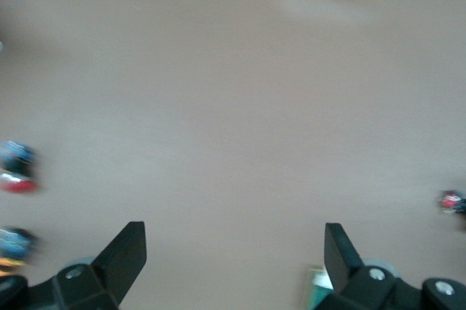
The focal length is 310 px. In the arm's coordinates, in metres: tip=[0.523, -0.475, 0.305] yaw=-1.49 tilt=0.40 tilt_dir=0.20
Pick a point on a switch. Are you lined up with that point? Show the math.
Switch: at (317, 293)
Spot straight below the gripper: (259, 227)
Error right in the picture ≈ 0.077 m
Error up in the picture ≈ -0.087 m
Picture right, in the arm's axes = (cos(yaw), sin(yaw)) = (cos(-1.49), sin(-1.49)) = (0.081, -0.997)
Picture up, in the arm's axes = (-sin(yaw), cos(yaw)) = (0.997, 0.081)
Move = error right * picture right + error up * picture up = 0.077 * (0.081, -0.997) + (-0.087) * (0.997, 0.081) = (-0.081, -0.084) m
Goal = tip + move = (0.523, -0.475) + (-0.081, -0.084) = (0.442, -0.559) m
Length of the move = sqrt((-0.081)^2 + (-0.084)^2) = 0.117 m
Lined up (within 0.02 m)? 0.117 >= 0.02, so no
